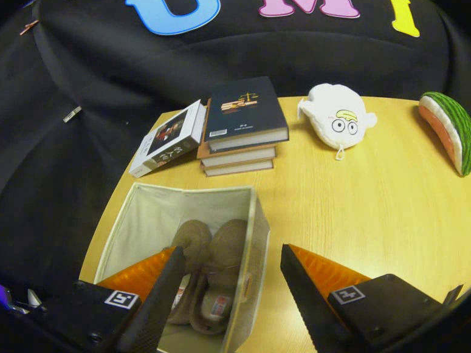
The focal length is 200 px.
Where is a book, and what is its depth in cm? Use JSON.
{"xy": [245, 118], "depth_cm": 40.8}
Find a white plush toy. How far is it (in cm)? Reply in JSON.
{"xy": [334, 107], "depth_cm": 38.9}
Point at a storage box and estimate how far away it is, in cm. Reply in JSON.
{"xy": [158, 206], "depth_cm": 32.7}
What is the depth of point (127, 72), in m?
0.634
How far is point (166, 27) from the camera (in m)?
0.485
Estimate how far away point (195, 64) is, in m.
0.623
